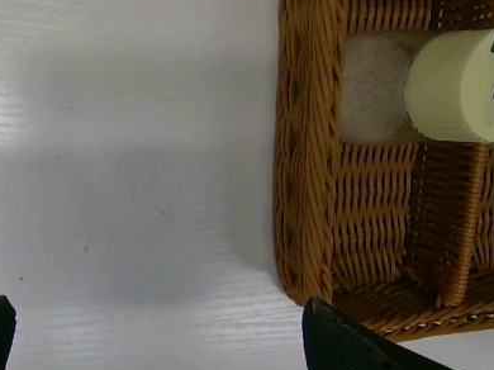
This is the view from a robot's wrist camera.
[request] How far is the cap @ (480, 84) beyond where the jaws currently end, along the gripper axis? Round it. Don't use digits.
[reply] nine centimetres
[request] am i left of the cap @ (480, 84)
Answer yes or no.
[reply] yes
